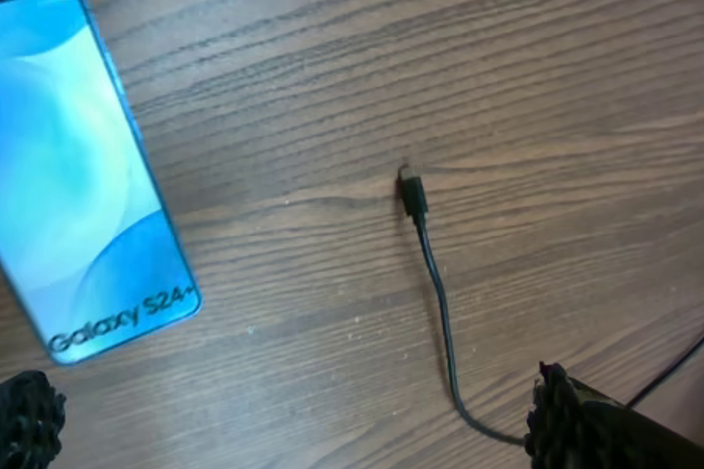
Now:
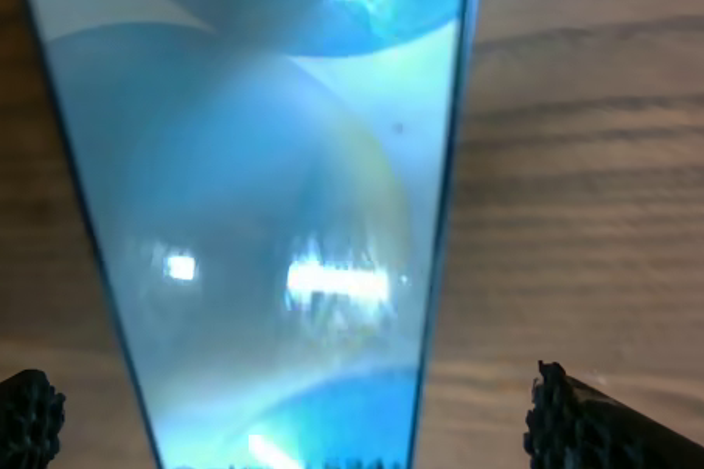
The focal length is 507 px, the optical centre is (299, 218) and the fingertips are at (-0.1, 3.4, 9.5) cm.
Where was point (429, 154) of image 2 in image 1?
[106, 84]
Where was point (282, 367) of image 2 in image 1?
[87, 236]
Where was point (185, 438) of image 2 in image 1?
[50, 312]
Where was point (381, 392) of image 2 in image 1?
[149, 232]
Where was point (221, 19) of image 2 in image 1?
out of view
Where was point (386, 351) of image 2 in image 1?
[140, 205]
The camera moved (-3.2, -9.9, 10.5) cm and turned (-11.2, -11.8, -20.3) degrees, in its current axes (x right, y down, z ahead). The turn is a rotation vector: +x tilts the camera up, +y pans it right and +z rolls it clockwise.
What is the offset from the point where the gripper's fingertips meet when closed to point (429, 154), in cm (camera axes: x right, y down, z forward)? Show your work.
Match in image 1: (106, 84)
Lens distortion: small
With the camera's turn undone = (106, 84) rotated by (11.2, 11.8, 20.3) degrees = (283, -63)
Disparity in y = -63 - 154 = -217 px
Pixels from centre = -63 - 218 = -281 px
Depth = (focal length · move down - pixels from centre · move ahead) / disparity = (507 · (-9.9) - (-281) · 10.5) / (-217) = (-5019.3 - (-2950.5)) / (-217) = -2068.8 / (-217) = 9.5 cm
Right of the camera = (x - centre x) · depth / focal length = (429 - 299) · 9.5 / 507 = 2.4 cm
Down from the camera = (y - centre y) · depth / focal length = (154 - 218) · 9.5 / 507 = -1.2 cm
Offset = (right, down, depth) - fingertips = (2.4, -1.2, 9.5) - (-0.1, 3.4, 9.5) = (2.5, -4.6, 0.0) cm
Between the fingers? no
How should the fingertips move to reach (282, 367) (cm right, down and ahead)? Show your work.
Match in image 1: (87, 236)
Lens distortion: small
With the camera's turn undone = (87, 236) rotated by (11.2, 11.8, 20.3) degrees = (220, 85)
Disparity in y = 85 - 367 = -282 px
Pixels from centre = 85 - 218 = -133 px
Depth = (focal length · move down - pixels from centre · move ahead) / disparity = (507 · (-9.9) - (-133) · 10.5) / (-282) = (-5019.3 - (-1396.5)) / (-282) = -3622.8 / (-282) = 12.8 cm
Right of the camera = (x - centre x) · depth / focal length = (282 - 299) · 12.8 / 507 = -0.4 cm
Down from the camera = (y - centre y) · depth / focal length = (367 - 218) · 12.8 / 507 = 3.8 cm
Offset = (right, down, depth) - fingertips = (-0.4, 3.8, 12.8) - (-0.1, 3.4, 9.5) = (-0.3, 0.4, 3.3) cm
Between the fingers? no
